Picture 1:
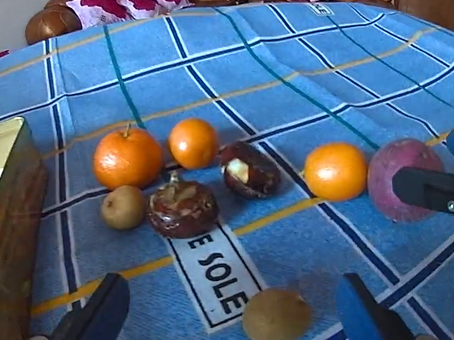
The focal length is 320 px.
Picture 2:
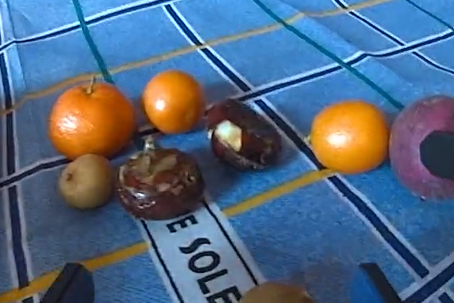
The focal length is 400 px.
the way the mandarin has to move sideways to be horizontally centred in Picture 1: right.
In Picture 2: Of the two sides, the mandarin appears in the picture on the left.
